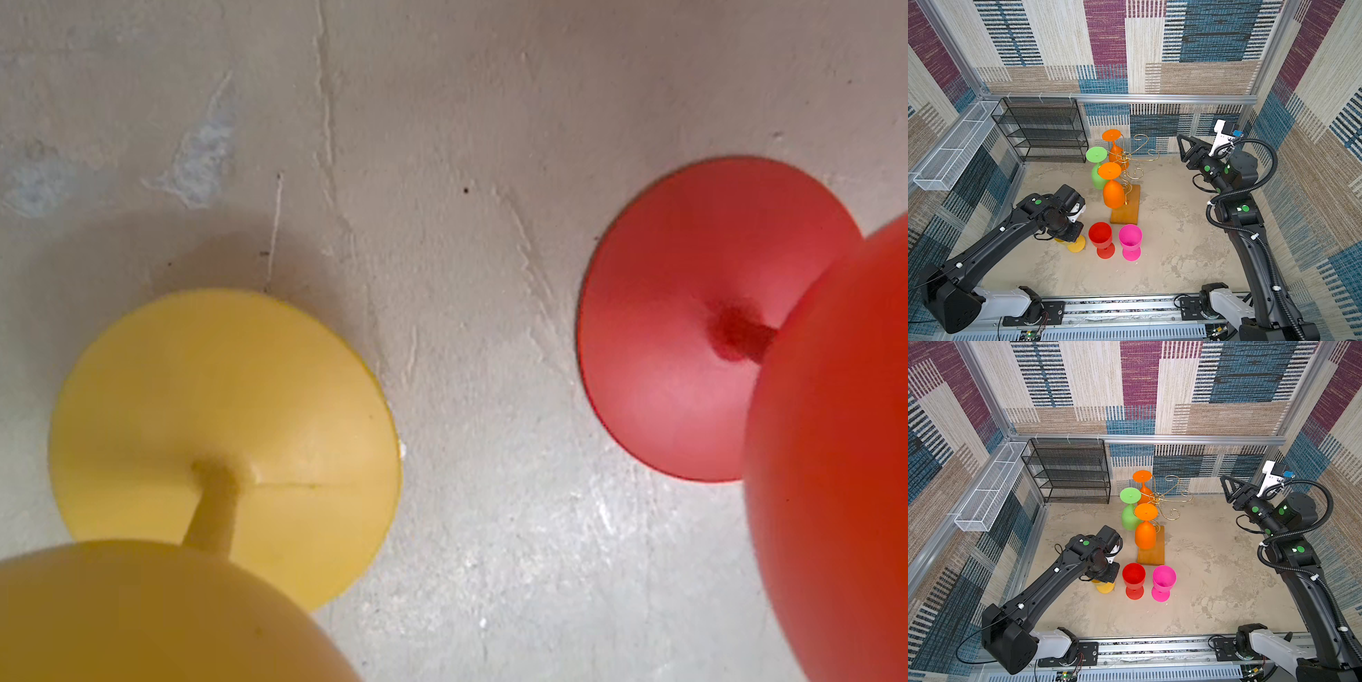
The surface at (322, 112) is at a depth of 217 mm.
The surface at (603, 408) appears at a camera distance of 232 mm.
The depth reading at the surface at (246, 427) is 219 mm.
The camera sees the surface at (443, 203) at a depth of 222 mm.
